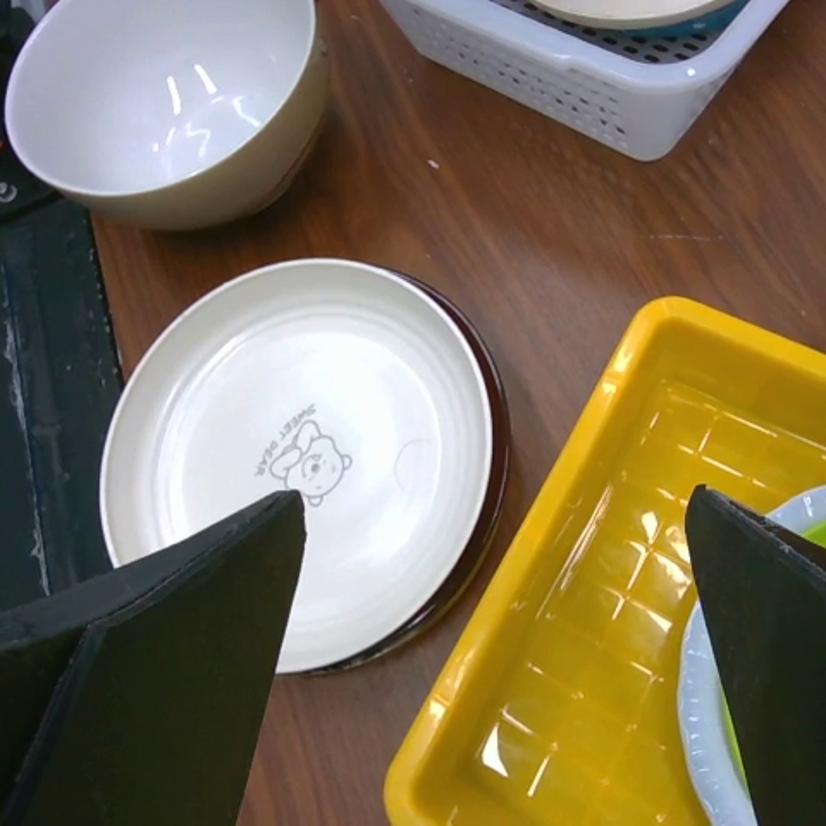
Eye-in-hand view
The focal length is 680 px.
If arms enter from the left and right edges of the photo and the nearer arm always does the grasp, should the right arm take the yellow tray @ (544,723)?
yes

The yellow tray @ (544,723) would fall on which page of a book spread, left or right, if the image is printed mirrored?
left

